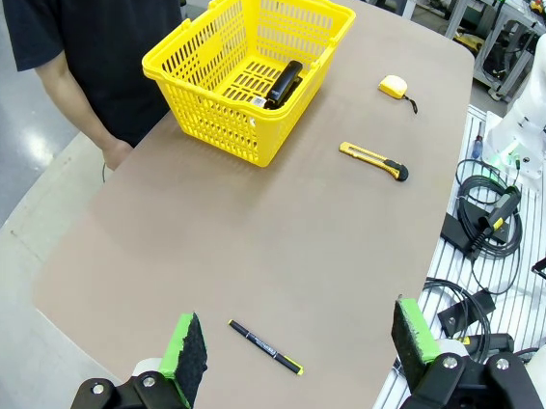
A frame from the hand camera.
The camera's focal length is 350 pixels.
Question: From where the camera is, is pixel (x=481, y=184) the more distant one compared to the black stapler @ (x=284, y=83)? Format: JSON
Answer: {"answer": true}

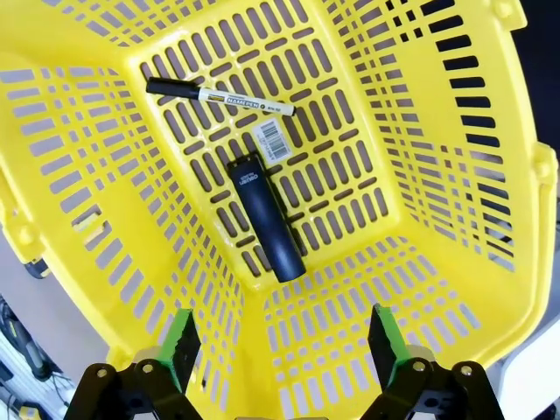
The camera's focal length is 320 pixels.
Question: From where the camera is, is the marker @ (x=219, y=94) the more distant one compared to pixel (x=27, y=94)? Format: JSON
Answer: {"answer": true}

